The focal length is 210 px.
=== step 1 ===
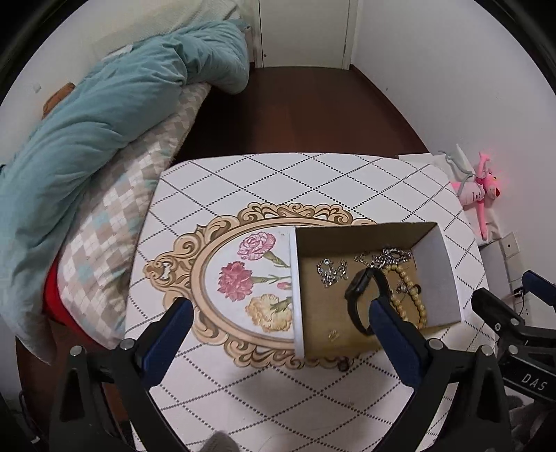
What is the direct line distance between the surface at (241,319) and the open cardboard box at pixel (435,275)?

Estimated: 9.3 in.

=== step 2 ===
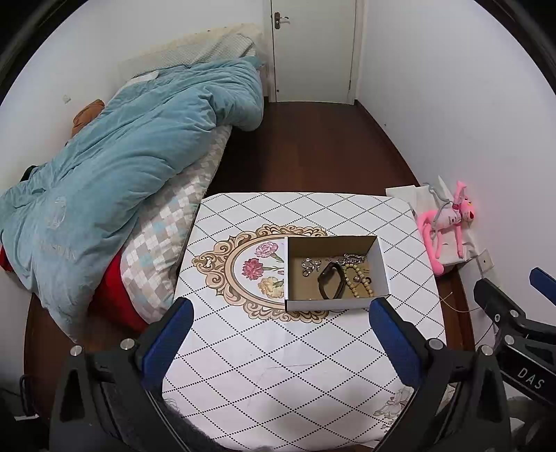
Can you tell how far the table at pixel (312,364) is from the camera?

Around 12.4 in.

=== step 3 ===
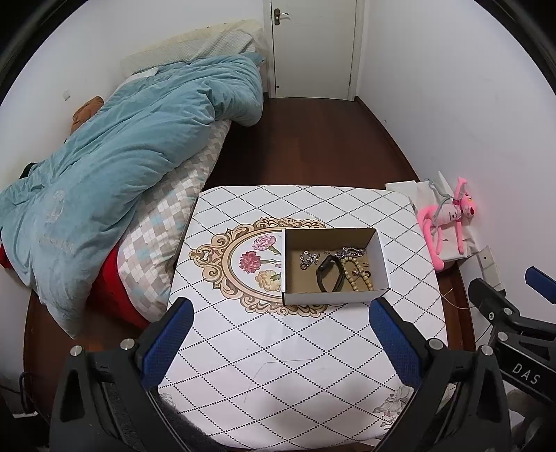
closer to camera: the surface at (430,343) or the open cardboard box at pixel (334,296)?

The surface at (430,343) is nearer.

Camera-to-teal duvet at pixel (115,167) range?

I'd say 14.0 in.

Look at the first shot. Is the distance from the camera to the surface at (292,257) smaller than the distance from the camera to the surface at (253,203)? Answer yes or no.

yes

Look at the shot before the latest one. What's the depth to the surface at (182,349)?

The surface at (182,349) sits about 12.9 in away.

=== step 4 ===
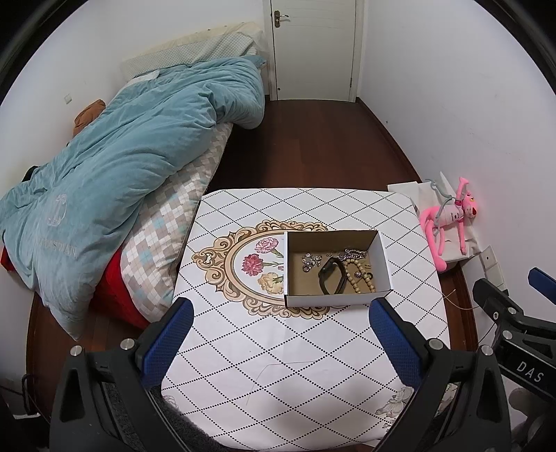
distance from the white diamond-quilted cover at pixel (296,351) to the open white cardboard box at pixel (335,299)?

Looks like 4.4 in.

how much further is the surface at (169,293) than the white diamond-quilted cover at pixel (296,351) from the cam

Looks like 3.5 in.

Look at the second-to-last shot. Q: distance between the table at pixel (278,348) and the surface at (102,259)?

16.1 in or so.

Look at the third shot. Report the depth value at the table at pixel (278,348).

Estimated at 12.8 in.

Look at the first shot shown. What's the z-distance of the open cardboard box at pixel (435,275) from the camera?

Around 8.1 in.

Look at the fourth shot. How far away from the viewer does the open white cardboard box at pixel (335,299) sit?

Maybe 12.9 in.

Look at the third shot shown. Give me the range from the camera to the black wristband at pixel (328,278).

Roughly 15.4 in from the viewpoint.

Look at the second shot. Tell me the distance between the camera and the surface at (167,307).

It's roughly 15.8 in from the lens.

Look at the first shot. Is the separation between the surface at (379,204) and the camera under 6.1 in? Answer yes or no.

no

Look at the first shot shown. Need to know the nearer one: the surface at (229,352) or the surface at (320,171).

the surface at (229,352)

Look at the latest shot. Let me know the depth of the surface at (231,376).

11.8 in, roughly.

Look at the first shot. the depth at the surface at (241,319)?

Depth: 8.9 in.

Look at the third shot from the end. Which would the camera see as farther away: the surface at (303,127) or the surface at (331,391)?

The surface at (303,127) lies farther out.

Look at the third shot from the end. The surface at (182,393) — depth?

Maybe 10.9 in.

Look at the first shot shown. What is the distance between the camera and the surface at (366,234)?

That's 8.5 in.

